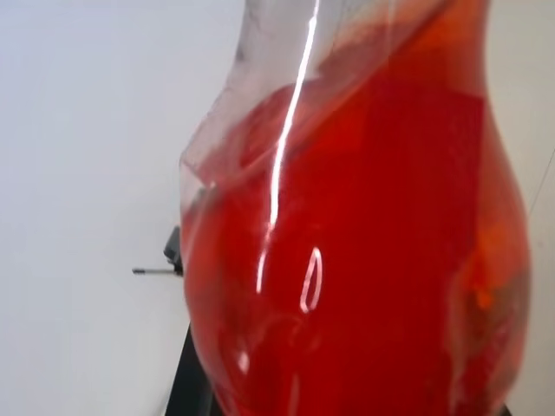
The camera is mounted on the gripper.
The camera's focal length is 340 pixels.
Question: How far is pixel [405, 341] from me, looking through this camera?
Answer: 4.3 inches or so.

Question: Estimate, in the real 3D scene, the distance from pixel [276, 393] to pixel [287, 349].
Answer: It comes to 0.6 inches.

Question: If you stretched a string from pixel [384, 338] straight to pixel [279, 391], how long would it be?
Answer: 1.5 inches or so.

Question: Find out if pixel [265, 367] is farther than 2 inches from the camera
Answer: yes

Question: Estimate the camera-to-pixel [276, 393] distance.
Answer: About 3.5 inches from the camera.

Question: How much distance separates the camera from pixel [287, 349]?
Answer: I'd say 4.0 inches.

